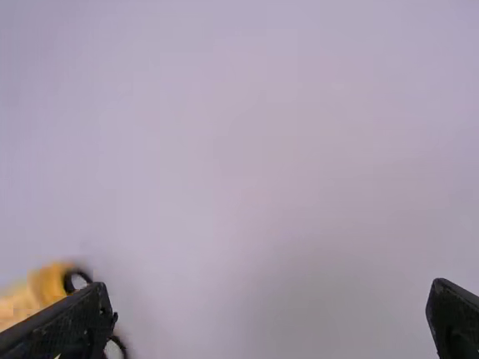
Projected onto the approach axis, the distance from the fingertips to the yellow car comes to 9 centimeters.
